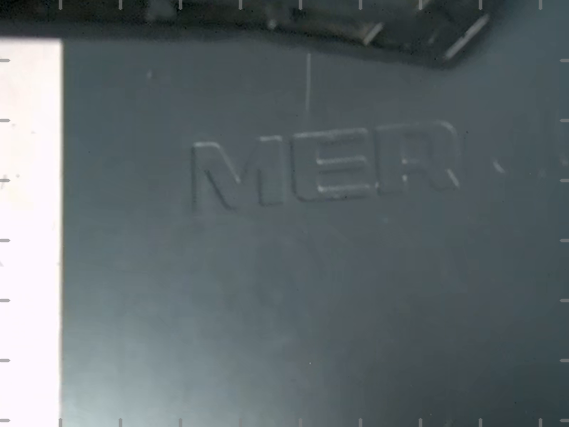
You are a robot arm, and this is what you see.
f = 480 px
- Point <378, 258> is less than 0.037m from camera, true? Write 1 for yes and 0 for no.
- 0
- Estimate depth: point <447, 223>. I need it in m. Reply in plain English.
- 0.080m, roughly.
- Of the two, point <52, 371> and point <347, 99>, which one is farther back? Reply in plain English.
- The more distant is point <52, 371>.
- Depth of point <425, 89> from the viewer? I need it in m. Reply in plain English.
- Close to 0.083m.
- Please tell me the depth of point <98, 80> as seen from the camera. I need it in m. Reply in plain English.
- I'd say 0.102m.
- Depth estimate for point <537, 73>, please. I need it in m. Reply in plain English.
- It's roughly 0.079m from the lens.
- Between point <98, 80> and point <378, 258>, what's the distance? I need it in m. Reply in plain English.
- I get 0.063m.
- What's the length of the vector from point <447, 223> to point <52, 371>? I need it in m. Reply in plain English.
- Looks like 0.096m.
